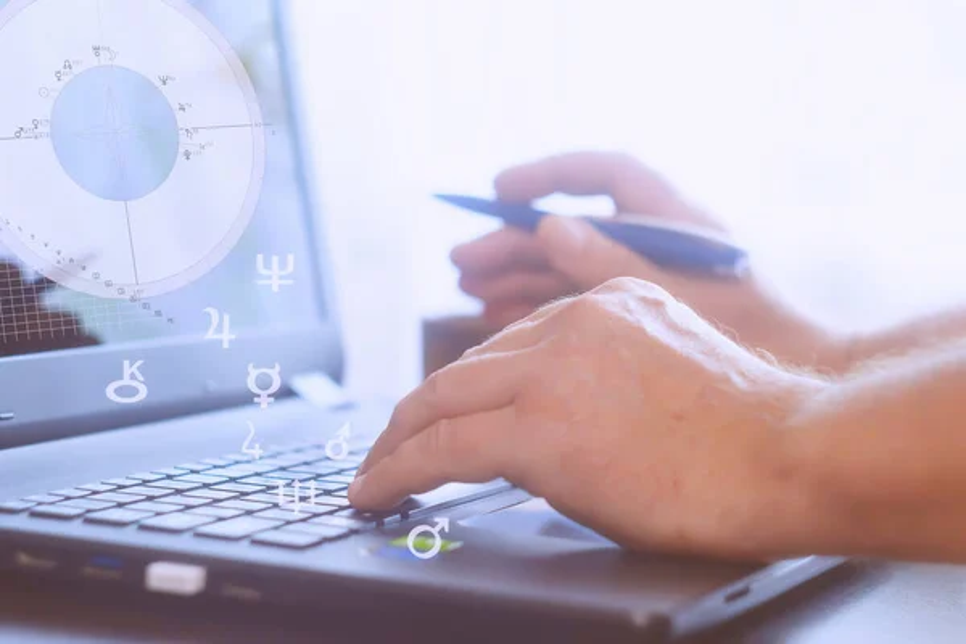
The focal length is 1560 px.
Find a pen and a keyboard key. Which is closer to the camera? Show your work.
Pen: at (633, 235), depth ≈ 65.0 cm
Keyboard key: at (237, 528), depth ≈ 43.9 cm
Compare the depths: 43.9 < 65.0
Closer: keyboard key
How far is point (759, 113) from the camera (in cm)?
80.9
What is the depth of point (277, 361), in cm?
62.1
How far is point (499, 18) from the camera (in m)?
0.87
